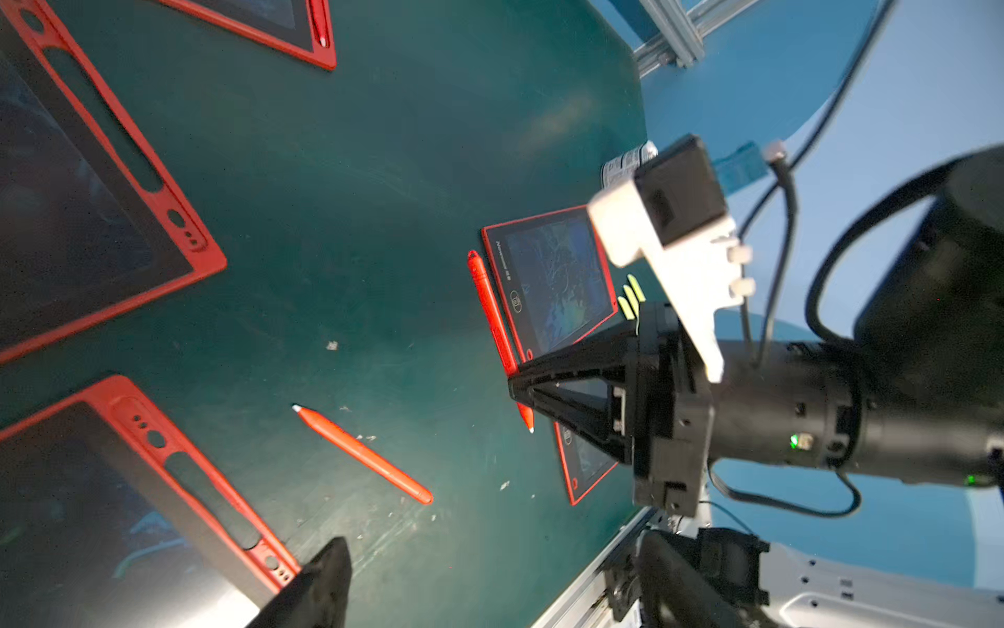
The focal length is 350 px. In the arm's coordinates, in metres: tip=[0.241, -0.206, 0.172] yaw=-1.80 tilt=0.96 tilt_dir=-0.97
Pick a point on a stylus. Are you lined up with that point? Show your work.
Stylus: pixel (315, 419)
Where the gripper would land if lowered vertically: (308, 472)
Gap right in the image ~ 0.001 m
Gap up in the image ~ 0.028 m
Image right, in the arm's axes = (cos(yaw), sin(yaw)) = (cos(-1.80), sin(-1.80)) = (-0.227, -0.974)
Image up, in the arm's axes = (-sin(yaw), cos(yaw)) = (0.974, -0.227)
Move = gap right * image right + gap up * image up = 0.001 * (-0.227, -0.974) + 0.028 * (0.974, -0.227) = (0.027, -0.007) m
Goal = tip + move = (0.241, -0.206) + (0.027, -0.007) = (0.268, -0.213) m
Distance to move = sqrt(0.027**2 + (-0.007)**2) = 0.028 m
Lined up (within 0.02 m)? 0.028 >= 0.02, so no
